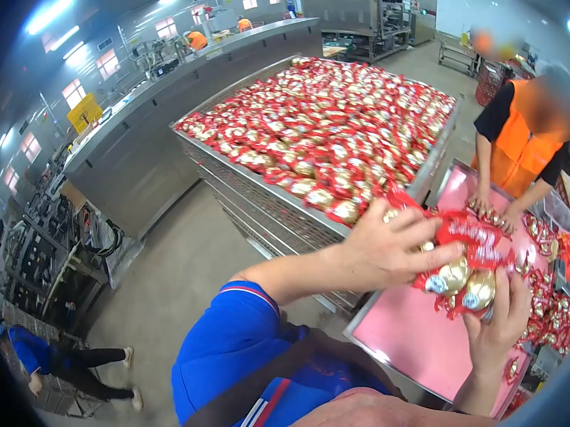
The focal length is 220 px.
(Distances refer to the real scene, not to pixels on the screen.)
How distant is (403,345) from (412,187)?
542 mm

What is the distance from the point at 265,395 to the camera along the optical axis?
14.3 cm

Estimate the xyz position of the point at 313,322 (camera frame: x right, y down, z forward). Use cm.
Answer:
(18.4, 75.4, 138.3)

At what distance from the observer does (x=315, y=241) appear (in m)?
0.473

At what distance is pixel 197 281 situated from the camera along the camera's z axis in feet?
6.272

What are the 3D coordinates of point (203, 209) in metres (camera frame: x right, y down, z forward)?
(-0.848, -0.041, 2.162)

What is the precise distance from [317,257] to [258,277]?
11.7 cm

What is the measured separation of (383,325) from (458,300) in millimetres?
532

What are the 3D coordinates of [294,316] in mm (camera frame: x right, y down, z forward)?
(59, 744, 1470)

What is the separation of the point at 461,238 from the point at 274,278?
10.06 inches

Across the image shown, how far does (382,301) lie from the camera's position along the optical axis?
630mm

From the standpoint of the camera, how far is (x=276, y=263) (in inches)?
12.33

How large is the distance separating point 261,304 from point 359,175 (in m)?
0.305

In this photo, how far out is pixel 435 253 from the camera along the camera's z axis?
0.567ft

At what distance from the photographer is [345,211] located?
1.250ft

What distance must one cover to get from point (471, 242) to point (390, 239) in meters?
0.102

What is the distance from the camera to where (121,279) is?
1.773 metres

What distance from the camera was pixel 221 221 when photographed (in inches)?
82.63
